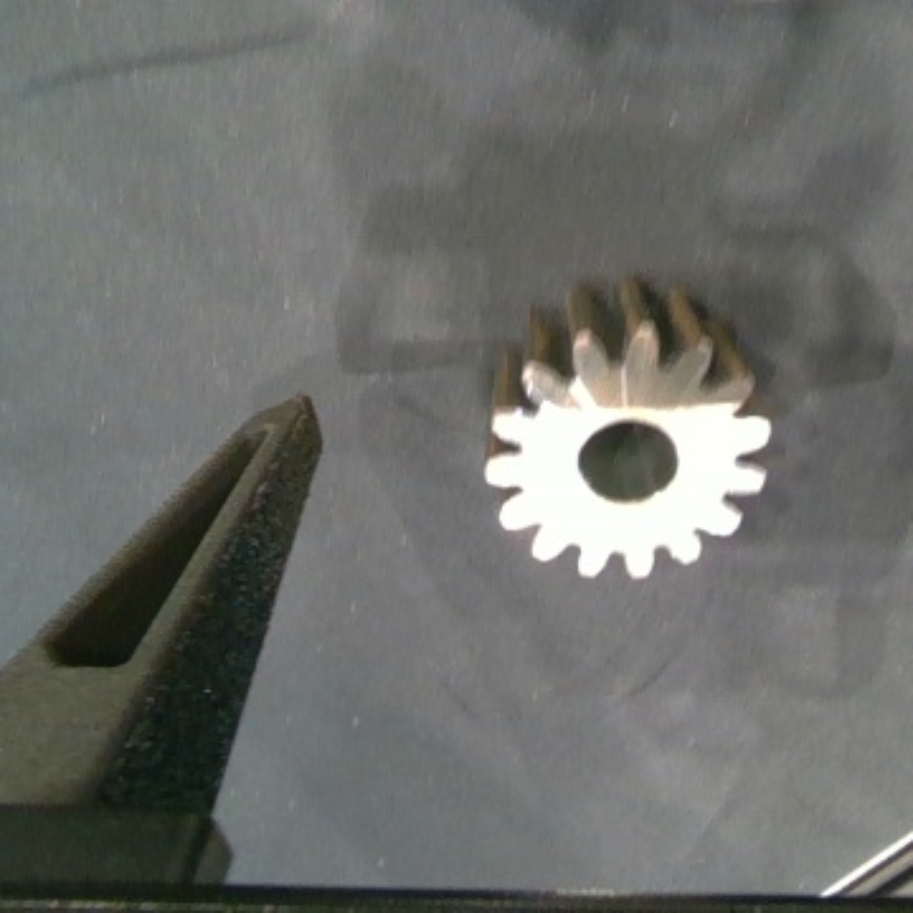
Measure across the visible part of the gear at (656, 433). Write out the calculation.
True size: about 4.1 cm
Opposite edges: (492, 413), (761, 447)
Size in pixels = sqrt((761 - 492)^2 + (447 - 413)^2) = 271 px
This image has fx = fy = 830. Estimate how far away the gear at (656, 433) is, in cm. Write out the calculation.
Distance from the camera = focal length * true size / size in pixels = 830 * 4.1 / 271 = 12.6 cm
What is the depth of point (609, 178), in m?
0.126
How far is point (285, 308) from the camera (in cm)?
13.4
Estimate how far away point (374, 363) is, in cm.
14.0
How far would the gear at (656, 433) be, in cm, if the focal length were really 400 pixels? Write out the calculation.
Distance from the camera = focal length * true size / size in pixels = 400 * 4.1 / 271 = 6.1 cm
